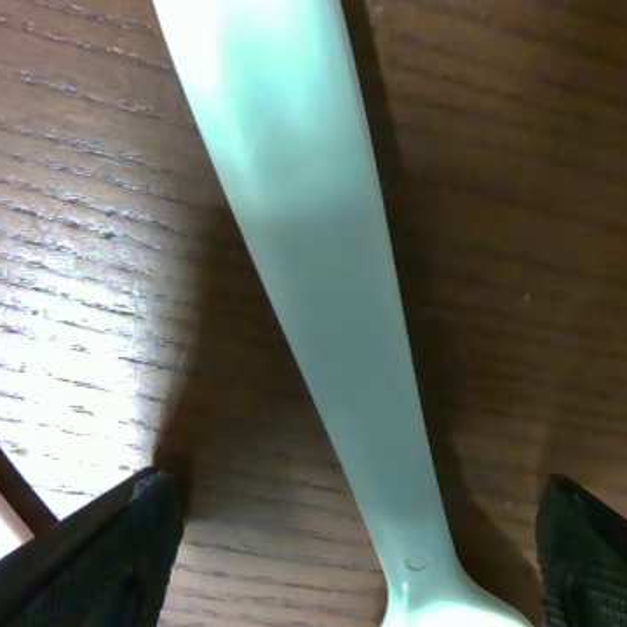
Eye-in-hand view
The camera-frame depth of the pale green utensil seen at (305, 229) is 3.0 in.
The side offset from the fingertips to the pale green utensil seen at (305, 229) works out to 0.2 in left.
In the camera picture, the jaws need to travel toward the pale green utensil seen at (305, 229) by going up.
